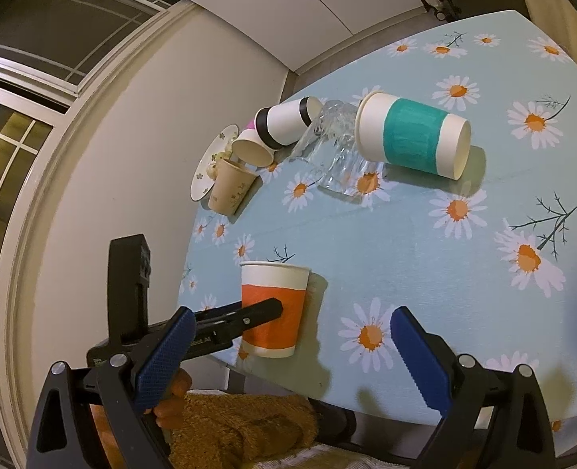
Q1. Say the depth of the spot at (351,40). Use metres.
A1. Roughly 1.110 meters from the viewpoint.

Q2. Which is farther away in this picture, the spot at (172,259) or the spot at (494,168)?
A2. The spot at (172,259) is further.

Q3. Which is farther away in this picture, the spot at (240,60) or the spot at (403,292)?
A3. That's the spot at (240,60).

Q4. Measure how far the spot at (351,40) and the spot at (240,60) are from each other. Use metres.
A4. Roughly 0.684 meters.

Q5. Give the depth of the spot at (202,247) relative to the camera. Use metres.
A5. I'd estimate 0.498 meters.

